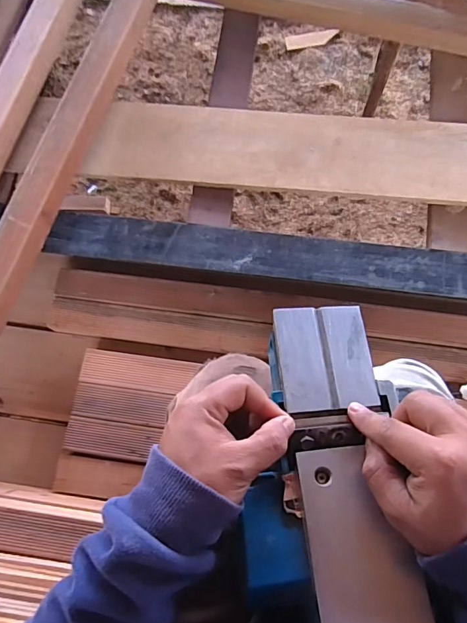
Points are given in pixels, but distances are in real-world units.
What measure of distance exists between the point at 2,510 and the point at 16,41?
0.944 metres

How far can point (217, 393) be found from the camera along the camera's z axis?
0.296 meters

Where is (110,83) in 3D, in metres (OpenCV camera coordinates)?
(-0.253, -0.469, 0.989)

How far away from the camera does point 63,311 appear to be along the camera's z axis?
0.963 metres

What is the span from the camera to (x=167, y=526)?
0.253 meters

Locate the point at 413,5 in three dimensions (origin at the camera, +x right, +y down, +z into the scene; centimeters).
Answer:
(42.5, -70.8, 106.9)

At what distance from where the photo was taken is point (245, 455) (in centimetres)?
27.4

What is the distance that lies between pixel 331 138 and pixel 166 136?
1.174 ft

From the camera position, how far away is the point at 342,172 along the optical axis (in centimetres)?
93.7

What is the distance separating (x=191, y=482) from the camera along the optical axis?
10.22 inches

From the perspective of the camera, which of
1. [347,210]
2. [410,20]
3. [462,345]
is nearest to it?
[462,345]

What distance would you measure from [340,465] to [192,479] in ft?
0.356

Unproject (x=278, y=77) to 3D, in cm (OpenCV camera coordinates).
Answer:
(23.9, -116.2, 231.7)

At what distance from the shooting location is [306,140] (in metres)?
0.975

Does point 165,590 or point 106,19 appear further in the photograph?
point 106,19

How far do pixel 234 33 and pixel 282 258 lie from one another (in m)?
0.605

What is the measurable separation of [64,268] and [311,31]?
2.084 metres

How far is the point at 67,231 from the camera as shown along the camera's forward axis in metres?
0.967

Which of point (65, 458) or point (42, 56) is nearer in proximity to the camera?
point (65, 458)

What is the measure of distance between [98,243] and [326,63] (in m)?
1.942

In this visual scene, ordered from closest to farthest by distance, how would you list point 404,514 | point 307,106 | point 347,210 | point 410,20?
point 404,514 < point 410,20 < point 347,210 < point 307,106

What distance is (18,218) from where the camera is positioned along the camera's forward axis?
33.65 inches

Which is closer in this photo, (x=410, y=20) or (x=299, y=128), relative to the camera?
(x=299, y=128)
